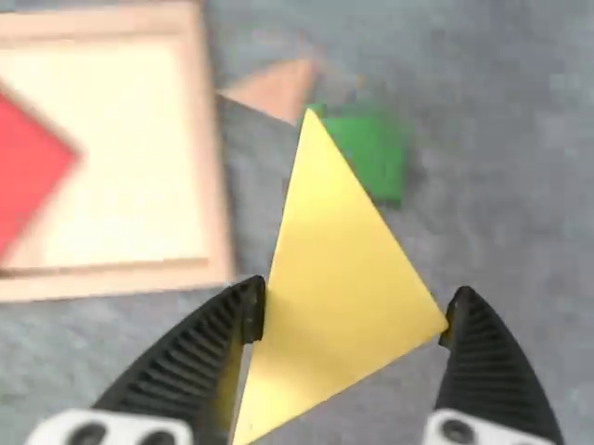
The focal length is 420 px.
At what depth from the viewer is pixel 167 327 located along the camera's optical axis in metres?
0.20

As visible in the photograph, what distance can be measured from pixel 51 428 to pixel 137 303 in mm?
134

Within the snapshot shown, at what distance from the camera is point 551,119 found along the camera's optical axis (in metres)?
0.19

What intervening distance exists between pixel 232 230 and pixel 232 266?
0.67 inches

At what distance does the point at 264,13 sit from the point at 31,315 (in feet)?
0.58

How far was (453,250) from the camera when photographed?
0.20 m

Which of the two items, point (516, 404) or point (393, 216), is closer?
point (516, 404)

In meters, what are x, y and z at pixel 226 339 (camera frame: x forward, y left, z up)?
(0.099, 0.019, -0.028)

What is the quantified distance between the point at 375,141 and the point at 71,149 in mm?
134

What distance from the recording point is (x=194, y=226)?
0.19m

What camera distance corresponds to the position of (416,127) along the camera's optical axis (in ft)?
0.63

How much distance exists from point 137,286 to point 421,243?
5.24 inches

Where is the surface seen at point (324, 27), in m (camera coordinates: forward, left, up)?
(0.187, -0.008, 0.087)

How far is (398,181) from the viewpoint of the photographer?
18.8cm

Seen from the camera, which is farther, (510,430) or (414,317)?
(414,317)

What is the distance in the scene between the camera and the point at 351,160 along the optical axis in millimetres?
186

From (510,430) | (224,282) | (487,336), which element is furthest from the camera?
(224,282)

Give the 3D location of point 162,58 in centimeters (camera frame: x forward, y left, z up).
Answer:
(18.3, 6.2, 7.2)

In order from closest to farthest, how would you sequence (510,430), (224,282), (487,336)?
(510,430) < (487,336) < (224,282)

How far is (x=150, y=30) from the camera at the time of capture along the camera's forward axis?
0.18 metres

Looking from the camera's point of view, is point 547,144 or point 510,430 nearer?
point 510,430

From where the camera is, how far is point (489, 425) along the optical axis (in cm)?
7.3

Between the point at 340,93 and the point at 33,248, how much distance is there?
0.16 m
